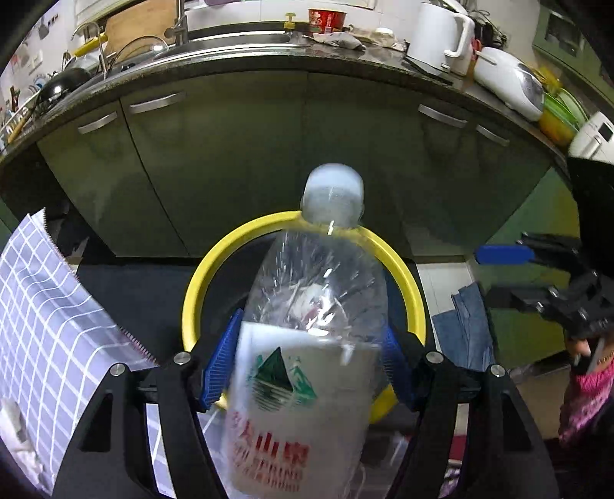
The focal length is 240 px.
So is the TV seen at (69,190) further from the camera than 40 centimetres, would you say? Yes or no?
I can't tell, because I don't see any TV.
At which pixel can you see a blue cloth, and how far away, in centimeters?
(468,326), 89.5 centimetres
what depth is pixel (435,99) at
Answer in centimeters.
Around 36.7 centimetres.
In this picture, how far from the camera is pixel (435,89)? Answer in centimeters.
Around 34.3 centimetres.
